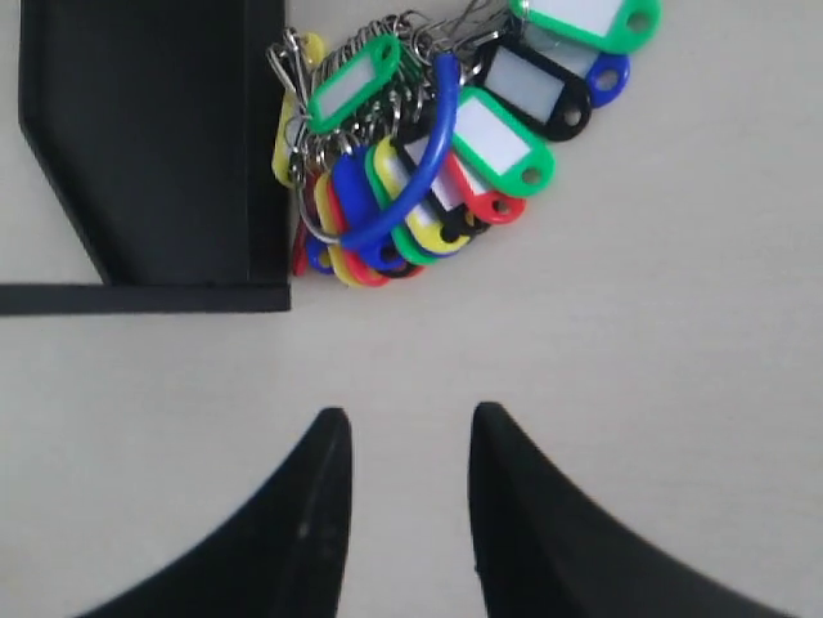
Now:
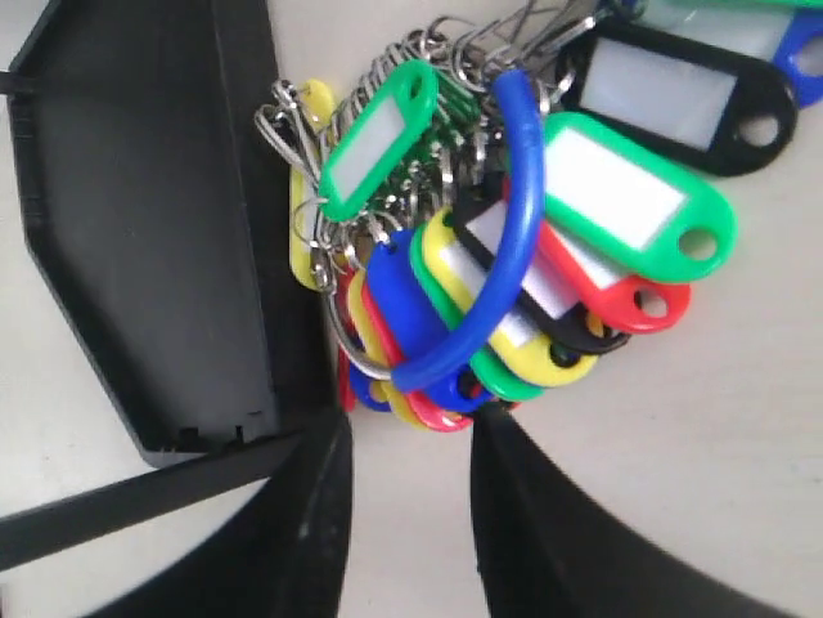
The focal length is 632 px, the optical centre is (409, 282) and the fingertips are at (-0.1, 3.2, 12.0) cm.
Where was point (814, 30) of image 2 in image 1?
[606, 65]
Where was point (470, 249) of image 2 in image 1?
[403, 161]
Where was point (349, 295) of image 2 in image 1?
[316, 188]
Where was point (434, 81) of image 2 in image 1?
[398, 51]
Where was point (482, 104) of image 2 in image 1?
[426, 73]
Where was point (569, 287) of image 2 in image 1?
[458, 192]
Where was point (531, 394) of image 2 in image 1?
[427, 261]
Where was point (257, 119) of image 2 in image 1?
[268, 52]
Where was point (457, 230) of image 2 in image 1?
[397, 149]
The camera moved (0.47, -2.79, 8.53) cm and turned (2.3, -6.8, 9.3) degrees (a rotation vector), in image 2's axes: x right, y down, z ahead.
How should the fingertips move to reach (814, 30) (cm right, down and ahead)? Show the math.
Match in image 1: (606, 65)
Lens distortion: small
Without the rotation = (606, 65) rotated by (-2.3, 6.8, -9.3) degrees = (651, 49)
Parallax in x = 651 - 814 = -163 px
Pixels from centre = 651 - 409 = 242 px
Depth = (focal length * move right - pixels from centre * move ahead) / parallax = (632 * 0.47 - 242 * 8.53) / (-163) = (297.04 - 2064.26) / (-163) = -1767.22 / (-163) = 10.8 cm
Right of the camera = (x - centre x) * depth / focal length = (814 - 409) * 10.8 / 632 = 6.9 cm
Down from the camera = (y - centre y) * depth / focal length = (30 - 282) * 10.8 / 632 = -4.3 cm
From the fingertips = (right, down, depth) - fingertips = (6.9, -4.3, 10.8) - (-0.1, 3.2, 12.0) = (7.0, -7.5, -1.2) cm
Between the fingers? no
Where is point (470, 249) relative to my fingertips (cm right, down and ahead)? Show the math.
Match in image 1: (403, 161)
Lens distortion: small
Without the rotation = (403, 161) rotated by (-2.3, 6.8, -9.3) degrees = (460, 183)
Parallax in y = 183 - 249 = -66 px
Pixels from centre = 183 - 282 = -99 px
Depth = (focal length * move down - pixels from centre * move ahead) / parallax = (632 * (-2.79) - (-99) * 8.53) / (-66) = (-1763.28 - (-844.47)) / (-66) = -918.81 / (-66) = 13.9 cm
Right of the camera = (x - centre x) * depth / focal length = (470 - 409) * 13.9 / 632 = 1.3 cm
Down from the camera = (y - centre y) * depth / focal length = (249 - 282) * 13.9 / 632 = -0.7 cm
From the fingertips = (right, down, depth) - fingertips = (1.3, -0.7, 13.9) - (-0.1, 3.2, 12.0) = (1.4, -3.9, 1.9) cm
Between the fingers? no
